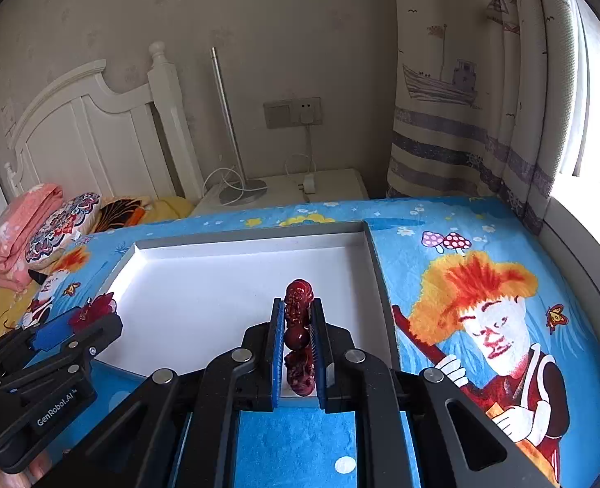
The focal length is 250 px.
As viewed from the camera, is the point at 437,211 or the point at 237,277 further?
the point at 437,211

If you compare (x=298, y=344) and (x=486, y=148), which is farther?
(x=486, y=148)

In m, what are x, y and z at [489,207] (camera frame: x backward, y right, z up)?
(-0.302, 0.287, 0.056)

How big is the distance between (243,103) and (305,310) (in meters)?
0.772

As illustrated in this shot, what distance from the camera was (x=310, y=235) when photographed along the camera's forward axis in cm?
26.5

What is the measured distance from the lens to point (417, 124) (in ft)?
1.436

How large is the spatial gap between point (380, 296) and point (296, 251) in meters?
0.113

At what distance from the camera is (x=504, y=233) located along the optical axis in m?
0.252

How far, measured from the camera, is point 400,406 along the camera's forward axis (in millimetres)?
59

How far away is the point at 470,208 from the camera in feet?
0.999

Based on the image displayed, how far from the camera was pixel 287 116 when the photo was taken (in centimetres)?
72.0

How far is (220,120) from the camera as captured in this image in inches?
28.86

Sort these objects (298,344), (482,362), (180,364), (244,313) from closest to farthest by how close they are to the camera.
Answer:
(298,344) → (482,362) → (180,364) → (244,313)

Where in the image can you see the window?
[596, 81]

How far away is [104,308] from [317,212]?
0.880ft

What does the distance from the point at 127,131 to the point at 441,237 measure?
983mm

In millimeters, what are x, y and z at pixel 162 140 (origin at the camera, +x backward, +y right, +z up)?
(-746, -485, 368)

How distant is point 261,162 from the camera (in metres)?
0.819
